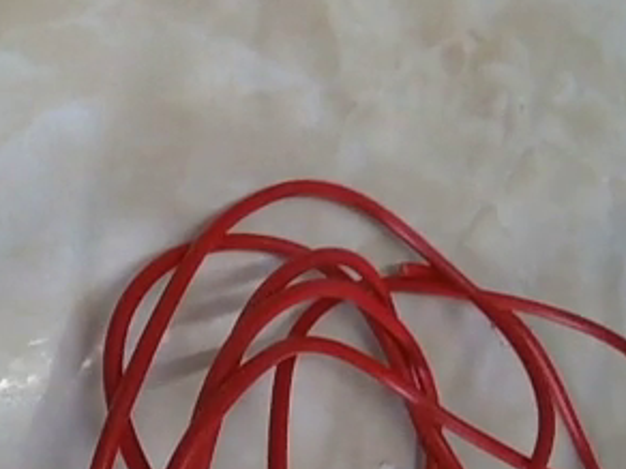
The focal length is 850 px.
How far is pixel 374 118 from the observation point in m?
0.194

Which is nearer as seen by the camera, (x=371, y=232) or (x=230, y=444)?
(x=230, y=444)

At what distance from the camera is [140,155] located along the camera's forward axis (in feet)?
0.497

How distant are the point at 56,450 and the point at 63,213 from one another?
0.040 metres

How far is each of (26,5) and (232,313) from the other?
0.065 meters

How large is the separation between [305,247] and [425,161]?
4.4 centimetres

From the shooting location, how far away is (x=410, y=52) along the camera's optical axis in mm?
206

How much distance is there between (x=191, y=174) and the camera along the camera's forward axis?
0.519ft

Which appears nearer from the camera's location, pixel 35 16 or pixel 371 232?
pixel 35 16

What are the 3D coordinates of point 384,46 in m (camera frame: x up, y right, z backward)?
(0.042, 0.015, -0.200)

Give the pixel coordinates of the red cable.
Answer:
(427, 433)

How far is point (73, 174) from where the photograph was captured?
0.465 feet

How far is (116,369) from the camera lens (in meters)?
0.136

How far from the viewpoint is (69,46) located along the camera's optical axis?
0.147 meters

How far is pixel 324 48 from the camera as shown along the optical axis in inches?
7.39

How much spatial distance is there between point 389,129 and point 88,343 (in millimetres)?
90

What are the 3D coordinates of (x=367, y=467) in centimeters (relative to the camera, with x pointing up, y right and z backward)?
(-4.8, 1.1, -17.2)

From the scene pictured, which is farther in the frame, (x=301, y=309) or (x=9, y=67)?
(x=301, y=309)
